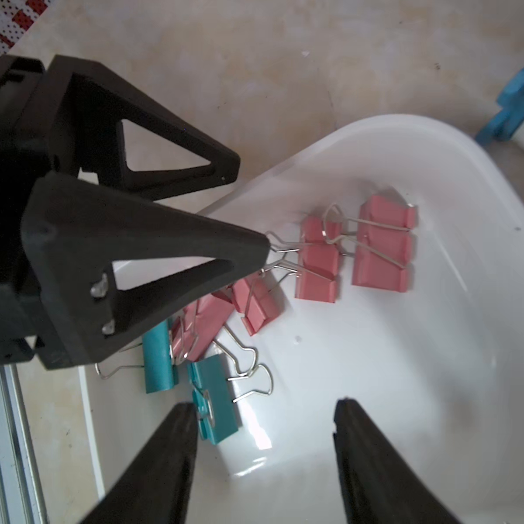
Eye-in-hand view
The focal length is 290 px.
sideways move to the pink folding binder clip at 208,311 (cm; positive means right): -3.9
fingertip plane to the pink folding binder clip at 208,311 (cm): 10.6
